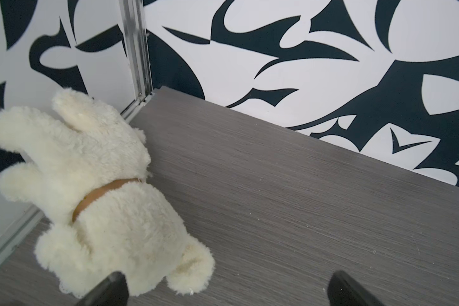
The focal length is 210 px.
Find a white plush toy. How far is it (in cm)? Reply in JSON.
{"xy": [124, 232], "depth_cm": 19.7}
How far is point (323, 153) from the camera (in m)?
0.457
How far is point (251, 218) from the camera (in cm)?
33.8
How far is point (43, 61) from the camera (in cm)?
30.2
